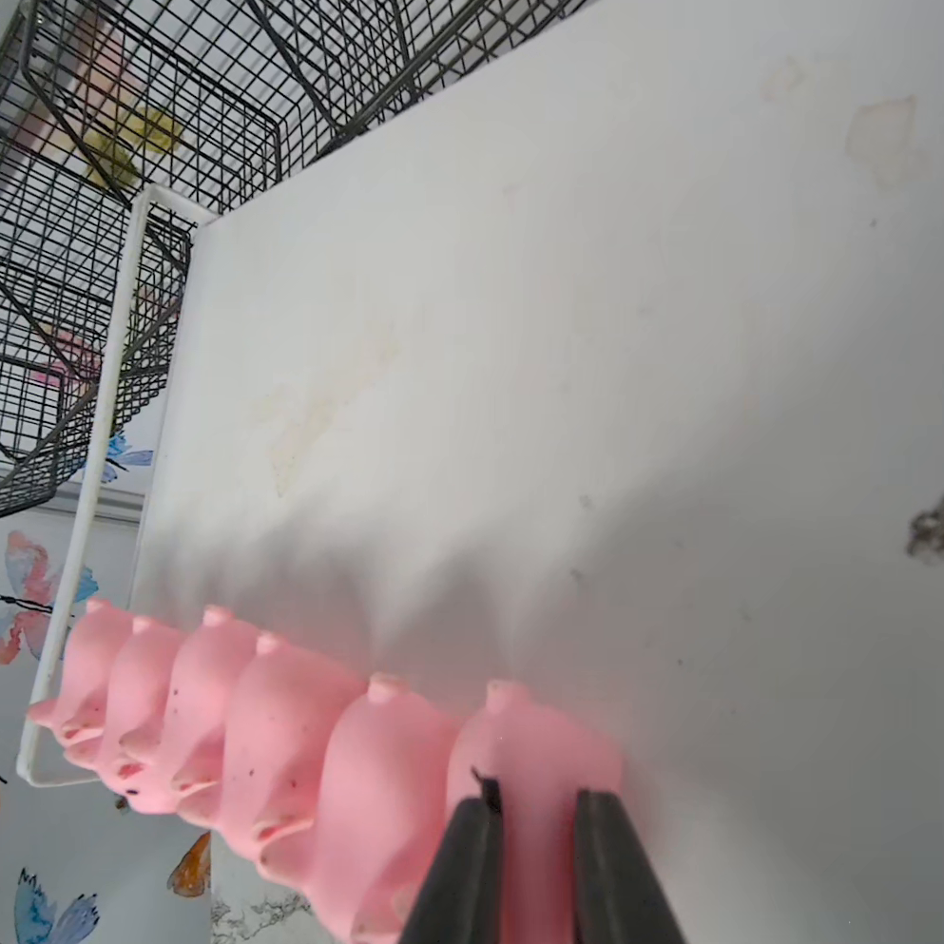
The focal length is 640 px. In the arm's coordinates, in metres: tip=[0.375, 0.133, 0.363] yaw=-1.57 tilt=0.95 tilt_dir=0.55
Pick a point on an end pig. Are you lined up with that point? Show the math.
End pig: at (531, 757)
Spot straight below the gripper: (525, 838)
Offset right in the image ~ 0.002 m
Offset up in the image ~ 0.011 m
Image right, in the arm's axes = (cos(yaw), sin(yaw)) = (cos(-1.57), sin(-1.57)) = (0.001, -1.000)
Image up, in the arm's axes = (-sin(yaw), cos(yaw)) = (1.000, 0.001)
Move = offset right * image right + offset up * image up = 0.002 * (0.001, -1.000) + 0.011 * (1.000, 0.001) = (0.011, -0.002) m
Goal = tip + move = (0.375, 0.133) + (0.011, -0.002) = (0.386, 0.131) m
Length of the move = sqrt(0.011**2 + (-0.002)**2) = 0.011 m
Lined up (within 0.02 m)? 0.011 < 0.02, so yes
